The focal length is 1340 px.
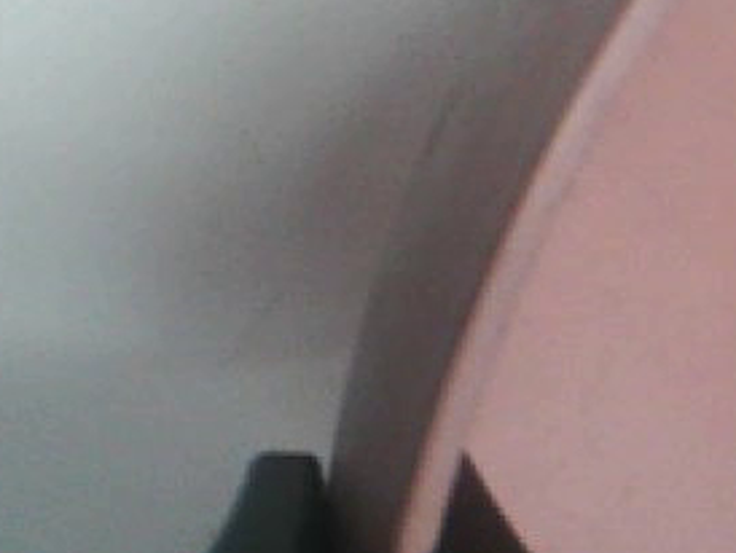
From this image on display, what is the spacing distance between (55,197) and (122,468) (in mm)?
47

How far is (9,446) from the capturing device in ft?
0.658

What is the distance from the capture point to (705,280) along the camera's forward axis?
13.2 centimetres

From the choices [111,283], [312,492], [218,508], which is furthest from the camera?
[218,508]

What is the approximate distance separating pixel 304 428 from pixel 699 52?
12.1 centimetres

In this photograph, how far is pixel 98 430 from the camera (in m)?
0.207

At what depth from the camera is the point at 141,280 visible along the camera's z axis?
201mm

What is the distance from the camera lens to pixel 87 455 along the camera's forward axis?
0.681ft

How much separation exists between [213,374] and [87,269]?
29 millimetres

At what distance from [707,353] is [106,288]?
3.84 inches

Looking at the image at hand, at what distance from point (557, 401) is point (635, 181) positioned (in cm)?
2.1

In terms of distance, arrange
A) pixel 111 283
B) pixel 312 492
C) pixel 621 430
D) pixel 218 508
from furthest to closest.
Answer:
pixel 218 508, pixel 111 283, pixel 621 430, pixel 312 492

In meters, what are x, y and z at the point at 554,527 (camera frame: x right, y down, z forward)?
(0.018, 0.024, 0.128)

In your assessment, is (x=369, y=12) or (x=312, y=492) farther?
(x=369, y=12)

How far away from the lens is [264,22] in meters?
0.196

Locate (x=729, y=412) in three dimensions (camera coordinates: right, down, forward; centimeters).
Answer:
(3.7, 1.4, 13.8)

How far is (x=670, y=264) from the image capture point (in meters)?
0.128

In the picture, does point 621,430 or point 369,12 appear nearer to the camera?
point 621,430

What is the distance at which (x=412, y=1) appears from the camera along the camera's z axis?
0.207m

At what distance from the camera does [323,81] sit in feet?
0.671

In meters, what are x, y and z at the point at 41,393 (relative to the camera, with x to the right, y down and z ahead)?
(-0.049, 0.017, 0.200)

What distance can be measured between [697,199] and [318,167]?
0.298 feet
